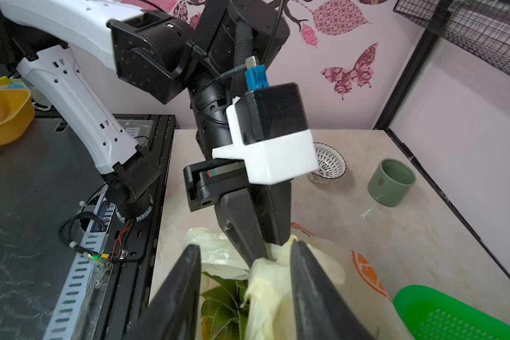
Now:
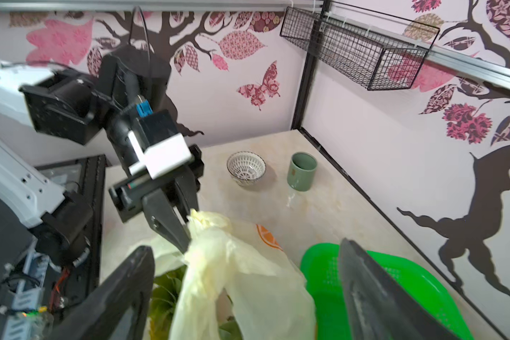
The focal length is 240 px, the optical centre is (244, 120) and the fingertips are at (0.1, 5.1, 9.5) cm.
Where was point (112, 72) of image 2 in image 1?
[217, 20]
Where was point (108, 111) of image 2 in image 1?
[196, 69]
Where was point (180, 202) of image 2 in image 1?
[263, 209]
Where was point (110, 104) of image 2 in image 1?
[204, 61]
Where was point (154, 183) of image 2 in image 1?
[241, 180]
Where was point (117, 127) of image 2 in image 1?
[206, 91]
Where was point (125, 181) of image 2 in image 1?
[205, 166]
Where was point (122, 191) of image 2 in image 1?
[200, 178]
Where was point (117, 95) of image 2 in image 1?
[216, 51]
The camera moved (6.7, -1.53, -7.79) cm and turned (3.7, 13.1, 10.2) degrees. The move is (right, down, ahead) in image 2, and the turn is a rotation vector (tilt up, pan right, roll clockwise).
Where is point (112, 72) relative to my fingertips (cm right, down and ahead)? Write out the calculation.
Match in image 1: (217, 20)
Lens distortion: small
With the camera's turn undone = (217, 20) rotated by (-3.7, -13.1, -10.2) degrees = (144, 44)
Disparity in x = 144 - 112 = 32 px
Pixels from centre = 144 - 244 = -100 px
Depth = (focal length * move right - pixels from centre * move ahead) / disparity = (240 * 6.7 - (-100) * (-7.79)) / 32 = (1608 - 779) / 32 = 829 / 32 = 25.9 cm
Right of the camera ~ -14.2 cm
Down from the camera ~ -4.8 cm
From the fingertips = (right, down, depth) - fingertips = (-14.2, -4.8, 25.9) - (0.1, 5.1, 9.5) = (-14.3, -9.9, 16.4) cm
Between the fingers? no
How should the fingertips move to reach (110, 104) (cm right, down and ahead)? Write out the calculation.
Match in image 1: (204, 61)
Lens distortion: small
With the camera's turn undone = (204, 61) rotated by (-3.7, -13.1, -10.2) degrees = (136, 87)
Disparity in x = 136 - 110 = 26 px
Pixels from centre = 136 - 244 = -108 px
Depth = (focal length * move right - pixels from centre * move ahead) / disparity = (240 * 6.7 - (-108) * (-7.79)) / 26 = (1608 - 841.32) / 26 = 766.68 / 26 = 29.5 cm
Right of the camera ~ -16.4 cm
Down from the camera ~ -1.8 cm
From the fingertips = (right, down, depth) - fingertips = (-16.4, -1.8, 29.5) - (0.1, 5.1, 9.5) = (-16.5, -6.9, 20.0) cm
Between the fingers? no
